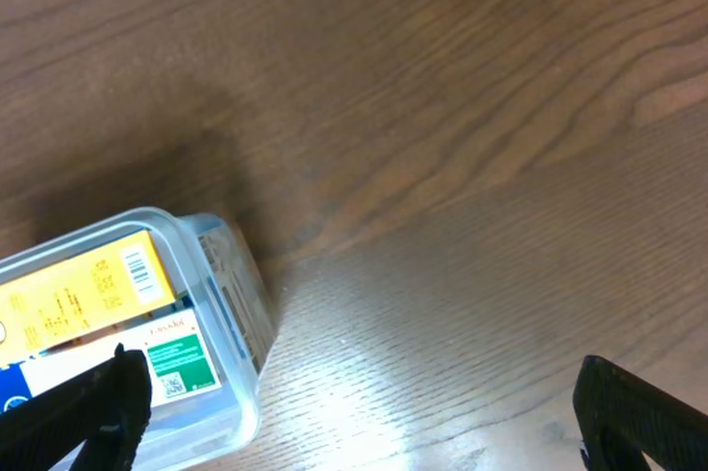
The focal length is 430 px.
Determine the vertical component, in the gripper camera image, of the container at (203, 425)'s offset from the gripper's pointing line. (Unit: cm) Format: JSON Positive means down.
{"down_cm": 14.2}

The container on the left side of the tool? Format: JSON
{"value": true}

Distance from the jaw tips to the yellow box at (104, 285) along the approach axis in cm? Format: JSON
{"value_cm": 11.4}

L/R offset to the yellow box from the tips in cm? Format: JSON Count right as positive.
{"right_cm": -13.2}

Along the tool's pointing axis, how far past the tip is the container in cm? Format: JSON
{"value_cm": 11.3}

